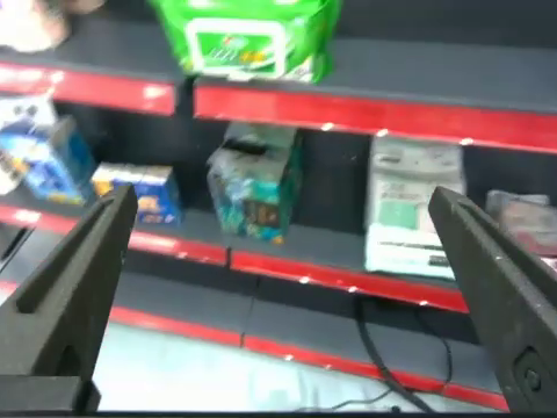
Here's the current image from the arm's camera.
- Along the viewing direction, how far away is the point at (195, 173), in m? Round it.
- The z-distance from the camera to the point at (195, 173) is 0.90 m.
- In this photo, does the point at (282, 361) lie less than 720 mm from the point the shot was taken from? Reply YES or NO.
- NO
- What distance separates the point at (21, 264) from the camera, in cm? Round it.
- In this image, the depth of the point at (21, 264) is roughly 116 cm.
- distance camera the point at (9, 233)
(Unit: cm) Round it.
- Relative to the camera, the point at (9, 233) sits at a depth of 140 cm.
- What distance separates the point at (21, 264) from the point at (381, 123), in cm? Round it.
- Going straight from the point at (21, 264) to the point at (381, 123) covers 120 cm.
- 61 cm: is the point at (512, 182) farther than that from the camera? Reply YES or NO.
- YES
